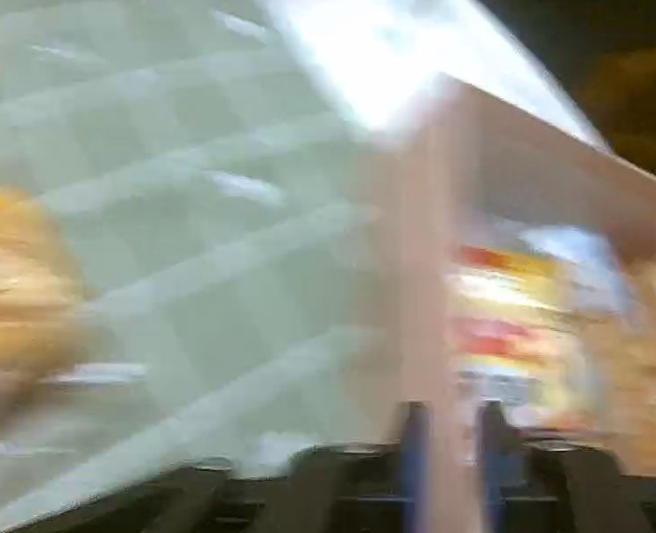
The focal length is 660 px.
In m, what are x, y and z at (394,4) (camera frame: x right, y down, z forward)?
(0.036, -0.159, 0.381)

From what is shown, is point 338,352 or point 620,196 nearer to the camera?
point 338,352

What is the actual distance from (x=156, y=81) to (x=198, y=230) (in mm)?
75

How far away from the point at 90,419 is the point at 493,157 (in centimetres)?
18.8

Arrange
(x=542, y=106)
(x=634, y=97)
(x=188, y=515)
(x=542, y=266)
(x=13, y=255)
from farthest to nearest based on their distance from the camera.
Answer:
(x=634, y=97) → (x=542, y=106) → (x=542, y=266) → (x=13, y=255) → (x=188, y=515)

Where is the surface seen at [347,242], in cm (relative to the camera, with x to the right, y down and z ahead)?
(0.8, -1.0, 27.1)

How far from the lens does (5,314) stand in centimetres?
16.2

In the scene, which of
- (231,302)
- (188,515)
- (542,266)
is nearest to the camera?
(188,515)

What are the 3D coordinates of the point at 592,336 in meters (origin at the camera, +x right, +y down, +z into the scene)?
(0.109, 0.030, 0.258)

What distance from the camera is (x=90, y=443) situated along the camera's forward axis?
0.187 m

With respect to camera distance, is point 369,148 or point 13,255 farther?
point 369,148

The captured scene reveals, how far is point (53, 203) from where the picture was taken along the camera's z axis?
0.727ft

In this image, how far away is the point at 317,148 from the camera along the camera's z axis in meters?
0.292

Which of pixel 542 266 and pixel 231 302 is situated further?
pixel 542 266

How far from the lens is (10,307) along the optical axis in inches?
6.45

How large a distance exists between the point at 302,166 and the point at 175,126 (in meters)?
0.057

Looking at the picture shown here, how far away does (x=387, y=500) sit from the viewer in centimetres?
9.5

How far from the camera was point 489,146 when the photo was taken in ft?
0.877

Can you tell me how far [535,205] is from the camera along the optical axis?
293 mm

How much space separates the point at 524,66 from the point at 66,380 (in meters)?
0.339

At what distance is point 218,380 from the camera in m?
0.216

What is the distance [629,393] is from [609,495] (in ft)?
0.638

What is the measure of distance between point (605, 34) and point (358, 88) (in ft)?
5.754
